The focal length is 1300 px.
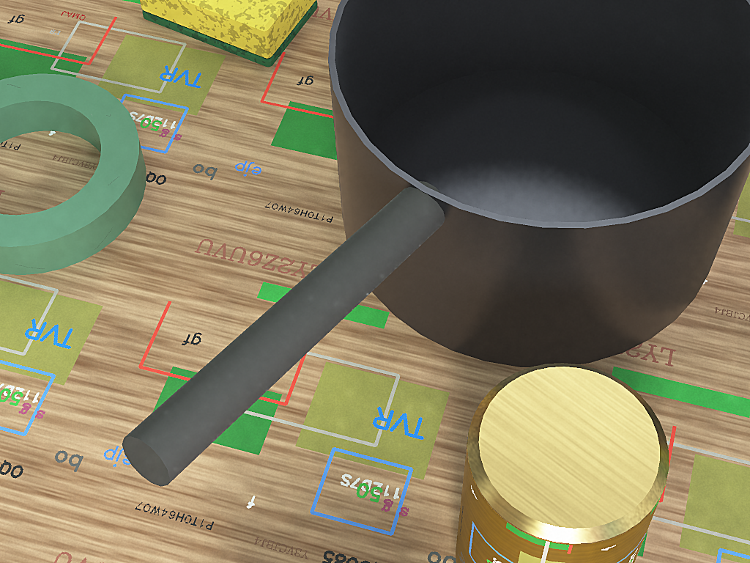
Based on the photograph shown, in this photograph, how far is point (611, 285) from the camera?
0.57 m

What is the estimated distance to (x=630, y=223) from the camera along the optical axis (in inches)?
20.78

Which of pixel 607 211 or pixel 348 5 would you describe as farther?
pixel 607 211

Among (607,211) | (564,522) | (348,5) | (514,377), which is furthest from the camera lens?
(607,211)

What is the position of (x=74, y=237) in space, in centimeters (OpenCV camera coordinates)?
(-14.9, -2.2, 64.3)

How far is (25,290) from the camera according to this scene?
0.65 meters

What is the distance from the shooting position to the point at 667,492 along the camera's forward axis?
0.58 meters

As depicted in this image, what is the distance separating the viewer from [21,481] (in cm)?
59.0

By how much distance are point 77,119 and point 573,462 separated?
1.160 ft

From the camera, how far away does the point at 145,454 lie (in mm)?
443

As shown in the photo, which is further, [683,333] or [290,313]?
[683,333]

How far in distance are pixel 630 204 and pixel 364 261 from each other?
0.21 metres

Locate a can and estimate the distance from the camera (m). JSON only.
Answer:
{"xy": [560, 470], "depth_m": 0.470}

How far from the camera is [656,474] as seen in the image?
18.45 inches

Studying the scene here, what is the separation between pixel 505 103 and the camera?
28.02 inches

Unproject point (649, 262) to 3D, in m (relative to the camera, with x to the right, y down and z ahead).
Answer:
(0.118, -0.008, 0.560)

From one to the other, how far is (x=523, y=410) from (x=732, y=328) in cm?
19.3
